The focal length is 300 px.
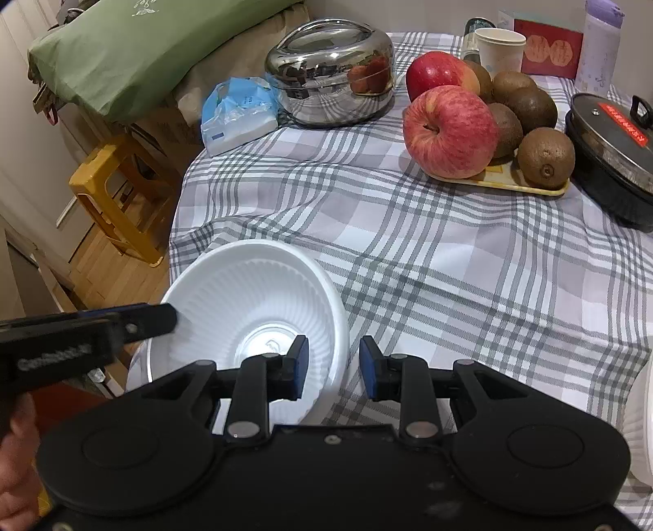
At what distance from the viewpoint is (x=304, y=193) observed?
10.62 inches

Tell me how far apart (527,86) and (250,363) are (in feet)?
1.189

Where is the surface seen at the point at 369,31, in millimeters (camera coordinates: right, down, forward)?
(39, -271, 270)

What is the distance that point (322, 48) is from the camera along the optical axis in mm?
271

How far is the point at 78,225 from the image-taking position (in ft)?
4.411

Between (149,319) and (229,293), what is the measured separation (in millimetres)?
54

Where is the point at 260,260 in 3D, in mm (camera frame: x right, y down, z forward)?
(-44, -4, 175)

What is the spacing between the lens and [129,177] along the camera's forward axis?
1193mm

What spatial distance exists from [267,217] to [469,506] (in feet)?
0.815

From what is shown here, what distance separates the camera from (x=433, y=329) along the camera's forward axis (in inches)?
7.95

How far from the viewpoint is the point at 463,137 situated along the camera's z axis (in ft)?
0.655

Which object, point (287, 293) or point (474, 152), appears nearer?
point (287, 293)

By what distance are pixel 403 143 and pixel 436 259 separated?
15.3cm

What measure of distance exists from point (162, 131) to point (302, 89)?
474 millimetres

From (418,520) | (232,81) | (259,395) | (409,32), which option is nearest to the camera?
(418,520)

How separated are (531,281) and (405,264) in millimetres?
99

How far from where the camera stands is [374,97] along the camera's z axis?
1.010 ft

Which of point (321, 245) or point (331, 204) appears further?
point (331, 204)

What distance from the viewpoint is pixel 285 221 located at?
252mm

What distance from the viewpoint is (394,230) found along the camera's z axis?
236 millimetres

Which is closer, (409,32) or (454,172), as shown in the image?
(454,172)

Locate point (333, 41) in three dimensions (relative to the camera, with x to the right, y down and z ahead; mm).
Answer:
(-2, -251, 268)

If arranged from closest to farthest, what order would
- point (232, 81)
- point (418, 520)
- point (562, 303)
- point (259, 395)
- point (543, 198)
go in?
1. point (418, 520)
2. point (259, 395)
3. point (562, 303)
4. point (543, 198)
5. point (232, 81)
